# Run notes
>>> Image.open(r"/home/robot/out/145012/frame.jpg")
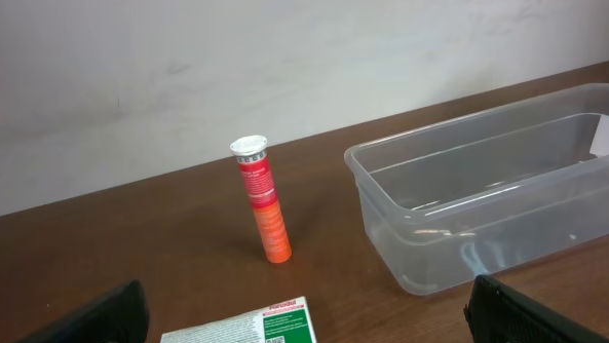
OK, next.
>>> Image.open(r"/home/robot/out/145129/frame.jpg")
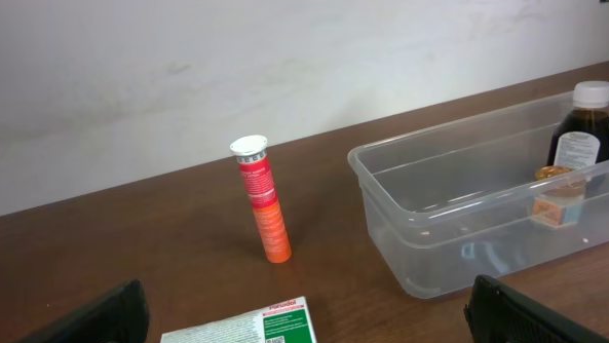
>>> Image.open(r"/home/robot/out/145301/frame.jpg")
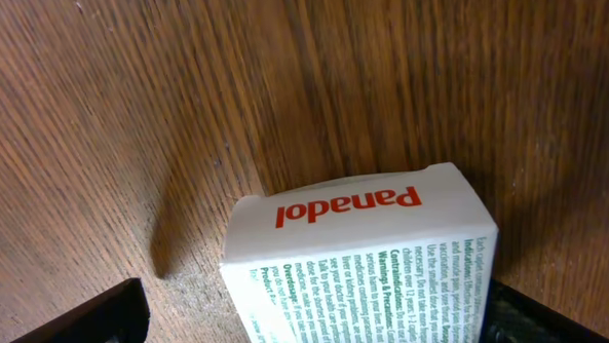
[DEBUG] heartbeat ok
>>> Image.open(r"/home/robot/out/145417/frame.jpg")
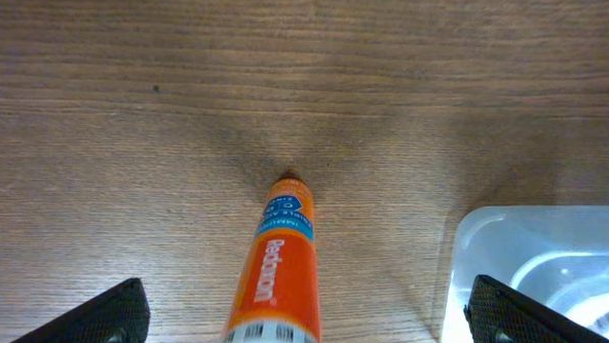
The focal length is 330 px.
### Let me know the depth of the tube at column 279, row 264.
10.3 cm

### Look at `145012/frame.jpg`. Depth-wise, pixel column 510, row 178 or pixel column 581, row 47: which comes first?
pixel column 510, row 178

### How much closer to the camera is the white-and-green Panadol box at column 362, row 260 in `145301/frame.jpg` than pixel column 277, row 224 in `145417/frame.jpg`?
7.4 cm

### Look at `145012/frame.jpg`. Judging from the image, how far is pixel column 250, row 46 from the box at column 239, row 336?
46.2 cm

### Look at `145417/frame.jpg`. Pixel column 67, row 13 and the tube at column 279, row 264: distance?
18.1 cm

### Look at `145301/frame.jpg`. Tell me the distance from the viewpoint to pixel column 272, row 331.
6.8 cm

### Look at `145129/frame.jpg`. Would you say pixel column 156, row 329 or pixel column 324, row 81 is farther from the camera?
pixel column 324, row 81

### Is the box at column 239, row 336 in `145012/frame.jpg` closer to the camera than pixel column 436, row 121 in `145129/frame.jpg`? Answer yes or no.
yes

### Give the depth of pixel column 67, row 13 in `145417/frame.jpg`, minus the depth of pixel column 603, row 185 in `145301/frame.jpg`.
9.7 cm

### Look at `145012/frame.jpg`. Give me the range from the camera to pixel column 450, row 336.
25.2 cm

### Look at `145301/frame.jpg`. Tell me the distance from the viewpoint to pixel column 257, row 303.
6.4 cm

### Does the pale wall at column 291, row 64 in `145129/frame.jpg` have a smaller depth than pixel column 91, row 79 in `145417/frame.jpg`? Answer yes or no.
no

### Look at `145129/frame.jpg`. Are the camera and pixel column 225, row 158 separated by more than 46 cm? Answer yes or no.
yes

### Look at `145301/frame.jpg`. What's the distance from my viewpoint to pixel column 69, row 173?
8.7 cm

